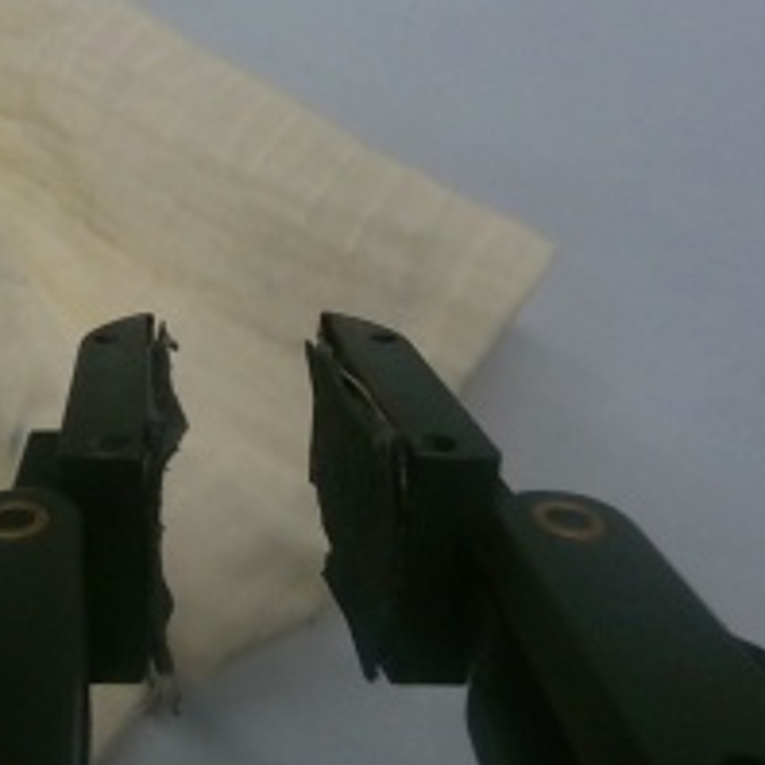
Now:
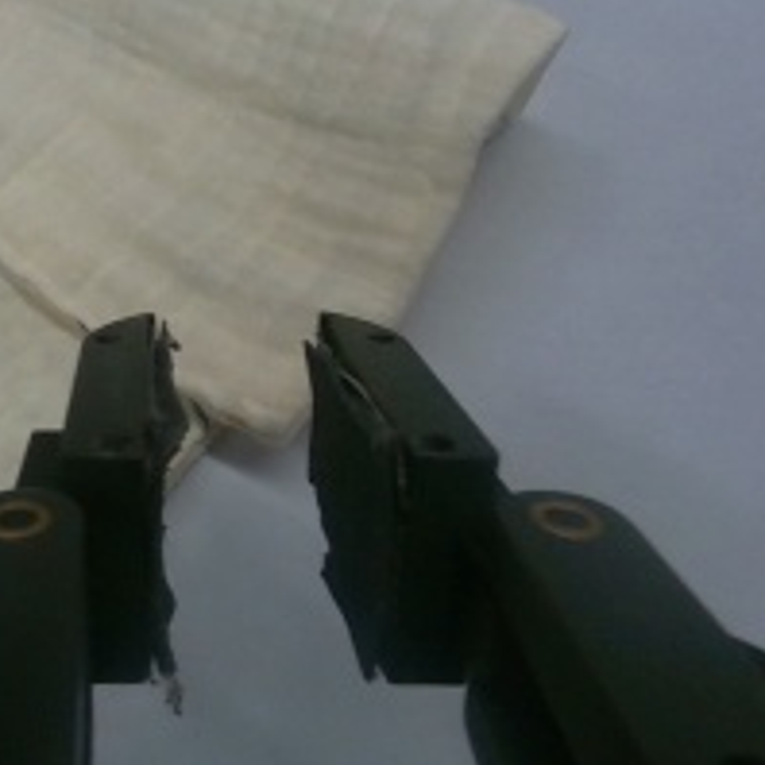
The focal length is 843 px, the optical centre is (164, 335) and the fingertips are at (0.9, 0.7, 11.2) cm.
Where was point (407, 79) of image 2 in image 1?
[382, 308]
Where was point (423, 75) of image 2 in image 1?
[398, 308]
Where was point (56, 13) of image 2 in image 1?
[20, 177]
